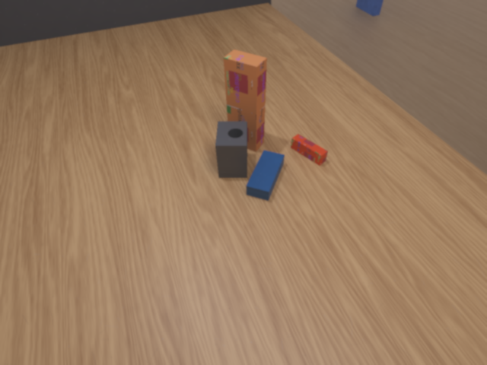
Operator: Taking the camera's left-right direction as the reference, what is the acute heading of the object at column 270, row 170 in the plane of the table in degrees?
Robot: about 70 deg
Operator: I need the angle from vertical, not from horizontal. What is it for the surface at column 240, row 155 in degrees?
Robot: about 0 deg
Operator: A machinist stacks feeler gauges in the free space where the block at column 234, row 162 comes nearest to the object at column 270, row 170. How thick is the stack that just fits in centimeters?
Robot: about 1.1 cm
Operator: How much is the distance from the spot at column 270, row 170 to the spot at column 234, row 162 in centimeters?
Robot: about 6.0 cm
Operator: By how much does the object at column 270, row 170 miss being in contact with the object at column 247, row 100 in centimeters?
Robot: about 2.3 cm
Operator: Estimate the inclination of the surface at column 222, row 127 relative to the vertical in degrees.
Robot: about 90 deg
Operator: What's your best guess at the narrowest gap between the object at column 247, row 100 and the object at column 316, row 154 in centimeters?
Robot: about 5.1 cm
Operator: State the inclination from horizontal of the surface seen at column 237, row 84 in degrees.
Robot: about 90 deg
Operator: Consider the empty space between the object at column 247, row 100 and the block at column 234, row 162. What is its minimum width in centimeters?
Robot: about 1.0 cm
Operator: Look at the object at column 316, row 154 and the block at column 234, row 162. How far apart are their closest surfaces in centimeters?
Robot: about 8.1 cm
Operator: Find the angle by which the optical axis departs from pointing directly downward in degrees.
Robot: about 43 deg
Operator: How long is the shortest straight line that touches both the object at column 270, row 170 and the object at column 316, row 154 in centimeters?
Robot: about 4.1 cm
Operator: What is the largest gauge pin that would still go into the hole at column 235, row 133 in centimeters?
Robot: about 2.5 cm
